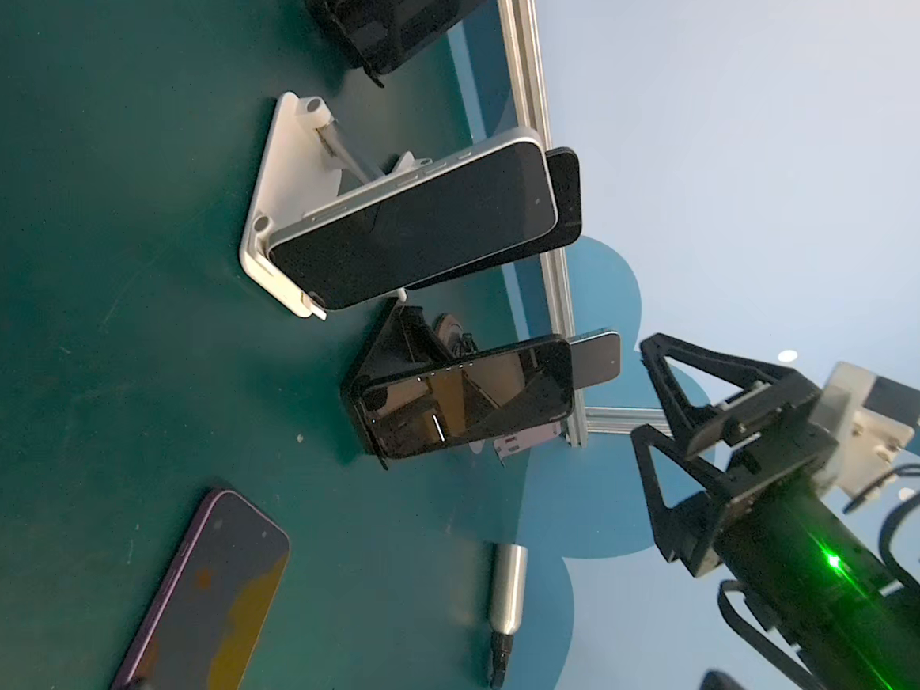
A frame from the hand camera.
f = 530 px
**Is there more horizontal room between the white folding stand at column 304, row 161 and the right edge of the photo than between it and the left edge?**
Yes.

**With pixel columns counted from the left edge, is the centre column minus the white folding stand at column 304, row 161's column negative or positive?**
Positive.

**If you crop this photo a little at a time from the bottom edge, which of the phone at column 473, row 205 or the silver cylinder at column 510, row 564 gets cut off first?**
The silver cylinder.

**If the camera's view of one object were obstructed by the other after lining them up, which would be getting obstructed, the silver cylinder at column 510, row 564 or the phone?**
The silver cylinder.

